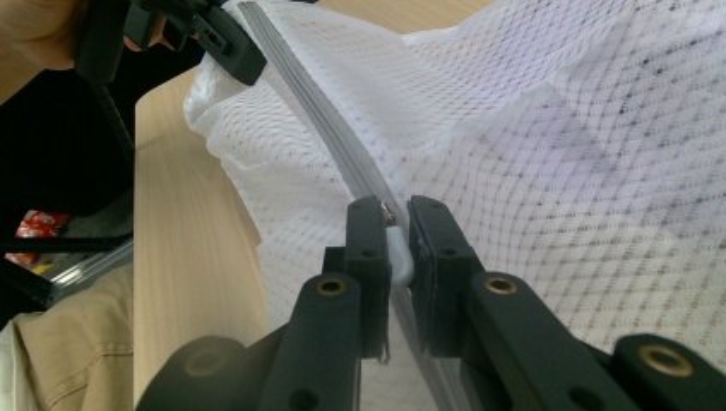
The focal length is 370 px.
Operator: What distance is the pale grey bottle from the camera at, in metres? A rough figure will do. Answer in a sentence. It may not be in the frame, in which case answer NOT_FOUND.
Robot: NOT_FOUND
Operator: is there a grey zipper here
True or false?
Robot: True
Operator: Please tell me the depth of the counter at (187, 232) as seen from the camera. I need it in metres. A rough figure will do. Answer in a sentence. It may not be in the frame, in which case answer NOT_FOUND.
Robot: It's 0.27 m away.
